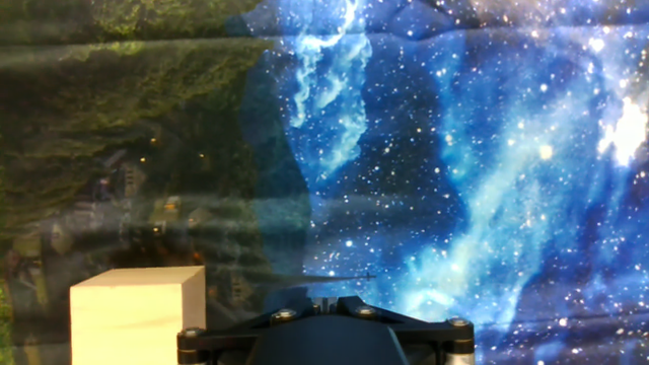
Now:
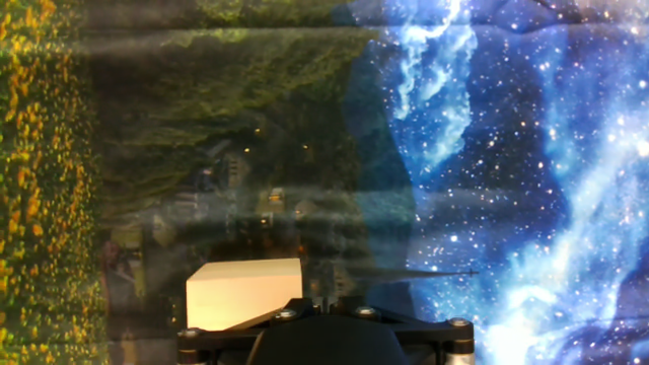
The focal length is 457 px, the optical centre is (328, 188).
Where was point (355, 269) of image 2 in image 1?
[252, 275]
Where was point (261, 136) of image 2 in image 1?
[156, 145]
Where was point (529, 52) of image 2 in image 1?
[425, 58]
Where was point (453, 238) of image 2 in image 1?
[348, 243]
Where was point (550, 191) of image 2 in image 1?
[447, 195]
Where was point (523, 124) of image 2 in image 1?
[419, 130]
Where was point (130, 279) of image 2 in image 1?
[31, 286]
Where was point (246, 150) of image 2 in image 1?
[142, 160]
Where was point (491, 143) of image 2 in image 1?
[386, 149]
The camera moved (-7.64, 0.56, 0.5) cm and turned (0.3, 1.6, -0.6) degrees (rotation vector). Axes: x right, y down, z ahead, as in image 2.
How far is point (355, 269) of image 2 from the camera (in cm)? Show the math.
Match in image 1: (252, 275)
Lens distortion: small
Without the rotation = (252, 275) rotated by (-0.3, -1.6, 0.6) degrees = (238, 277)
Disparity in x = 238 - 355 = -117 px
Pixels from centre = 238 - 328 = -90 px
Depth = (focal length * move right - pixels from centre * move ahead) / disparity = (457 * (-7.64) - (-90) * 0.5) / (-117) = (-3491.48 - (-45)) / (-117) = -3446.48 / (-117) = 29.5 cm
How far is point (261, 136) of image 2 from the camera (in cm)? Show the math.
Match in image 1: (156, 145)
Lens distortion: small
Without the rotation = (156, 145) rotated by (-0.3, -1.6, 0.6) degrees = (142, 145)
Disparity in x = 142 - 261 = -119 px
Pixels from centre = 142 - 328 = -186 px
Depth = (focal length * move right - pixels from centre * move ahead) / disparity = (457 * (-7.64) - (-186) * 0.5) / (-119) = (-3491.48 - (-93)) / (-119) = -3398.48 / (-119) = 28.6 cm
